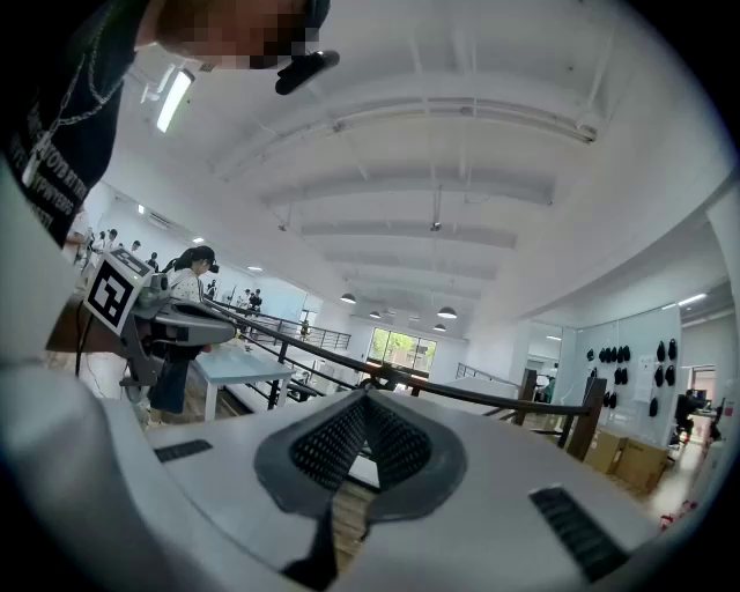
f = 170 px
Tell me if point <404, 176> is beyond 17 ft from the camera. no
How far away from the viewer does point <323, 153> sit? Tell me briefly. From where the picture was taken, point <323, 153> is about 6.9 ft away.
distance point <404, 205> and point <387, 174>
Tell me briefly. Point <404, 205> and point <387, 174> are 2.6 ft apart.
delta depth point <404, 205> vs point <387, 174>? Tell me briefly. Point <404, 205> is farther from the camera than point <387, 174> by 2.2 ft.
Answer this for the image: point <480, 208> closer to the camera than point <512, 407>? no
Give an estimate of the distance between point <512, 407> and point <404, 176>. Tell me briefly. A string stretched from point <512, 407> to point <404, 176> would measure 10.2 ft.
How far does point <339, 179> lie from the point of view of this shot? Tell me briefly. The distance between the lens and point <339, 179> is 8.7 ft.
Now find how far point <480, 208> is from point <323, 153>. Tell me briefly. Taking depth into account, point <323, 153> and point <480, 208> are 8.9 ft apart.
